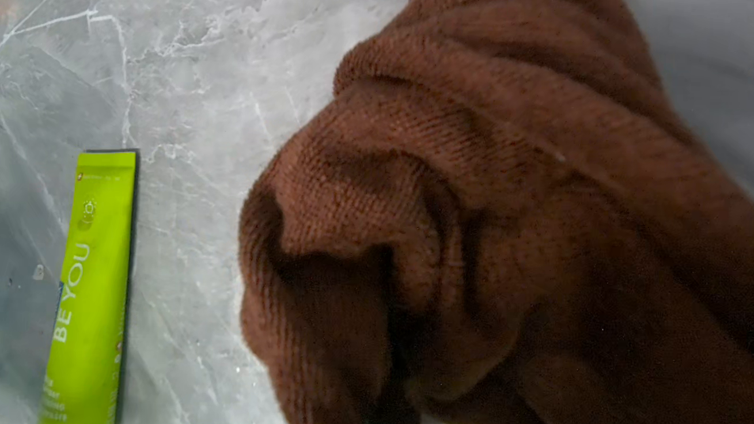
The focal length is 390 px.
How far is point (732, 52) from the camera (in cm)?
8.4
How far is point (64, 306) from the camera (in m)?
0.178
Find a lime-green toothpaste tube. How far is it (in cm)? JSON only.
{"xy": [86, 347], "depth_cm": 17.5}
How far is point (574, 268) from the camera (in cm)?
8.9
